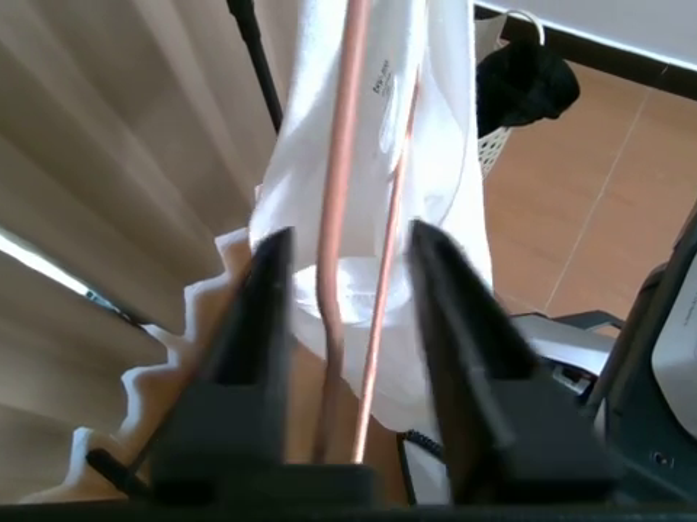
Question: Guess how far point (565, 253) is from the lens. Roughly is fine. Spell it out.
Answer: one hundred twenty-five centimetres

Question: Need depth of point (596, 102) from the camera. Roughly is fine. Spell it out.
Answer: one hundred forty-four centimetres

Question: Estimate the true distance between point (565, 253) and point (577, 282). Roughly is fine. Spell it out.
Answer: eight centimetres

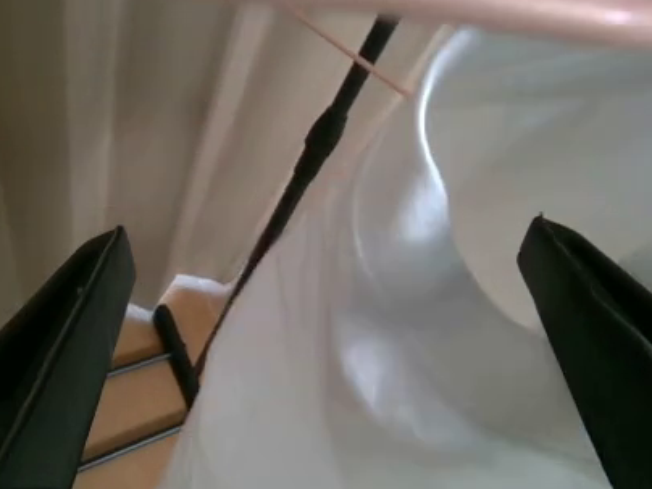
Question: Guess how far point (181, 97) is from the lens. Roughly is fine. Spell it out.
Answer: sixty-nine centimetres

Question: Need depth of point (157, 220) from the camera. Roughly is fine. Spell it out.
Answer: eighty-eight centimetres

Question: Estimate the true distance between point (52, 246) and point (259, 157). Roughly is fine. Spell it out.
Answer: thirty-seven centimetres

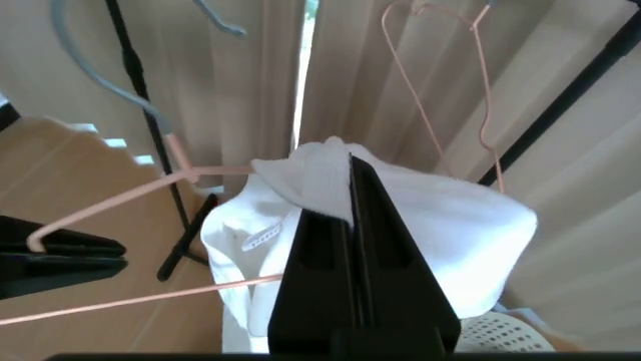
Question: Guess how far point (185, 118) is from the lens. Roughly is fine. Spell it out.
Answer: one hundred one centimetres

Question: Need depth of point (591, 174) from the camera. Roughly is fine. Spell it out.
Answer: sixty-eight centimetres

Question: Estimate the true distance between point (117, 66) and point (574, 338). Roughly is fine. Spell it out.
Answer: one hundred eighty-one centimetres

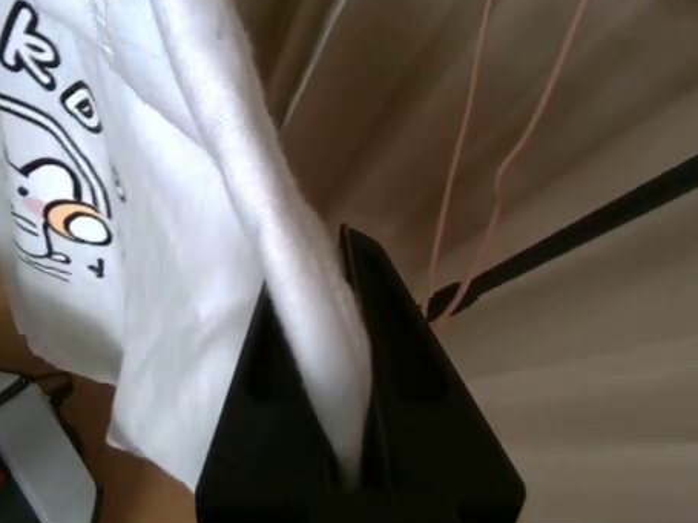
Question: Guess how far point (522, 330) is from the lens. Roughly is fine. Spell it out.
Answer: eighty-three centimetres

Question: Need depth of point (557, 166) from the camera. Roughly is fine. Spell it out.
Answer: sixty-four centimetres

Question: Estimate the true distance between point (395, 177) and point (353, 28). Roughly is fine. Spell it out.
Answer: twenty-four centimetres

